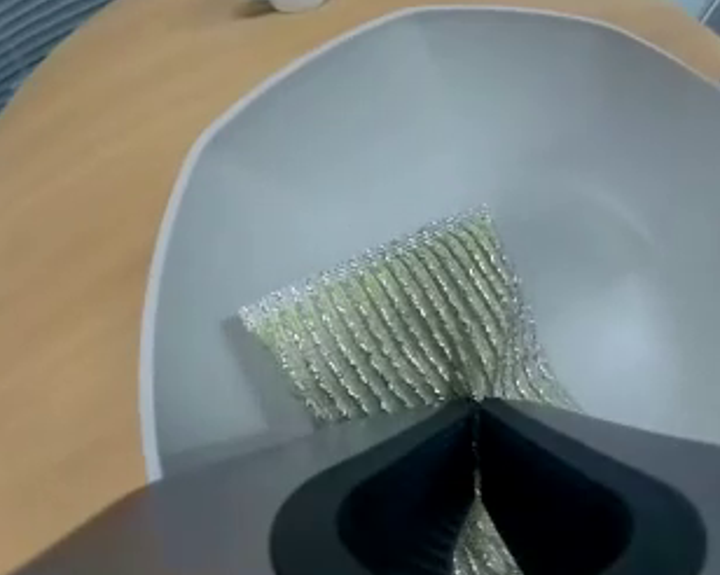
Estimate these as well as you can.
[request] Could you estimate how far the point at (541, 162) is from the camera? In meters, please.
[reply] 0.188 m
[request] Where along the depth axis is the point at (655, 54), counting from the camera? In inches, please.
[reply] 4.8 in
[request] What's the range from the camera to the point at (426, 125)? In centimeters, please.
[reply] 18.5 cm
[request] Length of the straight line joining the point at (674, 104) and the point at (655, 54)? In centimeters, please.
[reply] 3.2 cm
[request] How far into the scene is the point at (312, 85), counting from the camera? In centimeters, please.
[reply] 14.4 cm
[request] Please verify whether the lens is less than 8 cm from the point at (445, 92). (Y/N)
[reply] N
